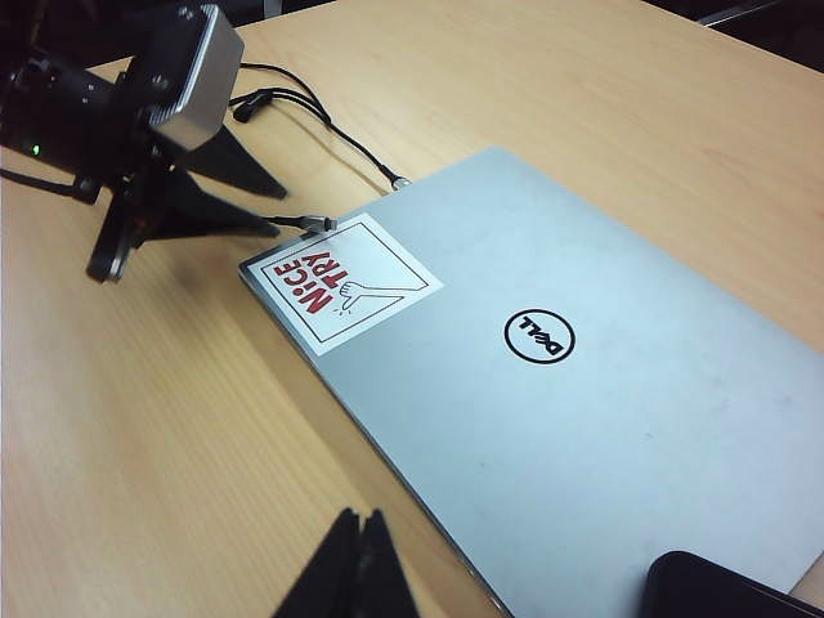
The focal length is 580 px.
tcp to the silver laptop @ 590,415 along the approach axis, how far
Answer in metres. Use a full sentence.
In the pointing direction, the distance still to close between the jaws and the silver laptop @ 590,415 is 0.167 metres.
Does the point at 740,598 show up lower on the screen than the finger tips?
Yes.
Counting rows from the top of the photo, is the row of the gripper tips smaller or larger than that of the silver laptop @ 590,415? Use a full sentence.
The row number is larger for the gripper tips.
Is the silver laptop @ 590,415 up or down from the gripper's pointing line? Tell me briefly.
Go down.
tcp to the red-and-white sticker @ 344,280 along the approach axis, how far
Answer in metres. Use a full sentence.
In the pointing direction, the distance still to close between the jaws and the red-and-white sticker @ 344,280 is 0.257 metres.
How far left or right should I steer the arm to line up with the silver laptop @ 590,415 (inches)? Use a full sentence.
The horizontal offset in the image from the tool tip to the silver laptop @ 590,415 is 3.7 inches to the right.
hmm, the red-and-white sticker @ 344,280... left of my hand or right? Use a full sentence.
In this image, the red-and-white sticker @ 344,280 sits on the gripper's left.
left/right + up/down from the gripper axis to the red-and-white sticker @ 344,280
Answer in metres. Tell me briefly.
Shift 0.043 metres to the left and 0.095 metres down.
